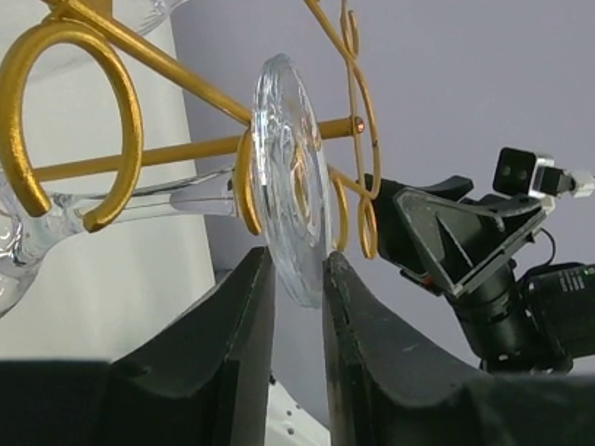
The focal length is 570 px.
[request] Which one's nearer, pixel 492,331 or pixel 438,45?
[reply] Pixel 492,331.
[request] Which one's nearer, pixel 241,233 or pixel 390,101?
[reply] Pixel 390,101.
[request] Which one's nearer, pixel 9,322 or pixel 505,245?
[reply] Pixel 505,245.
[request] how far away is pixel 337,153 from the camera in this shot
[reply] Approx. 31.8 inches.
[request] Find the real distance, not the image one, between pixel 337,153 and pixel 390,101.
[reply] Approx. 4.1 inches.
